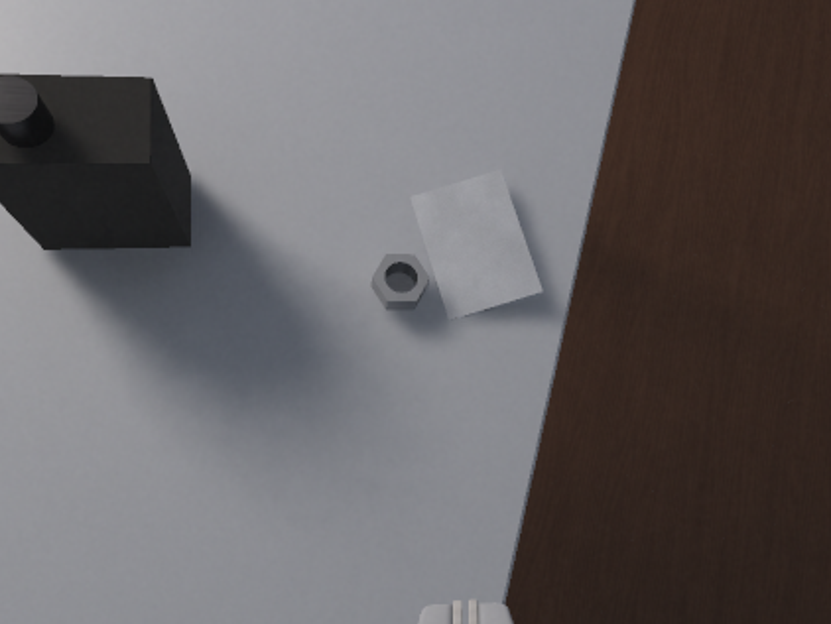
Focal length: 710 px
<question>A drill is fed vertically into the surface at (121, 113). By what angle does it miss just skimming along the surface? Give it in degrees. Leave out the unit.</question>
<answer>90</answer>
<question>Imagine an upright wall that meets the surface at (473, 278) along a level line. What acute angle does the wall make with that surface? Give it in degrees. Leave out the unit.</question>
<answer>78</answer>
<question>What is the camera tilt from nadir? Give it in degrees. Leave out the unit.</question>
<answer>21</answer>
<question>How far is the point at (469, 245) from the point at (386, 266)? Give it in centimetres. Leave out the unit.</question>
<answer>5</answer>
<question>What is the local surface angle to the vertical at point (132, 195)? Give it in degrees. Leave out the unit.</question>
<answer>0</answer>
